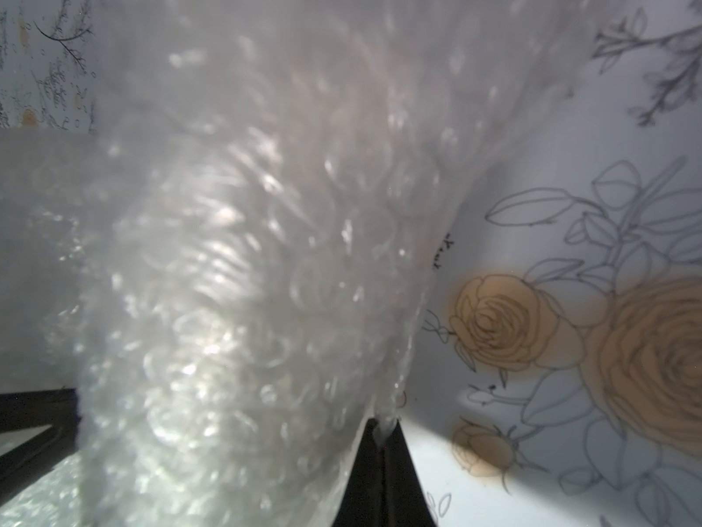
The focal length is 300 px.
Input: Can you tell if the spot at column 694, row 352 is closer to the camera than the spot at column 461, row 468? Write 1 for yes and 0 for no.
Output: 1
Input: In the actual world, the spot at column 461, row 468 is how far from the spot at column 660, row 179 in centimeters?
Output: 9.1 centimeters
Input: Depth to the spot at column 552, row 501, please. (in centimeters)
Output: 7.7 centimeters
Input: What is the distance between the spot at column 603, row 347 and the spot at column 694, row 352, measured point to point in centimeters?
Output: 1.6 centimeters
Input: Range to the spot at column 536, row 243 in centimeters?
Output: 7.2 centimeters
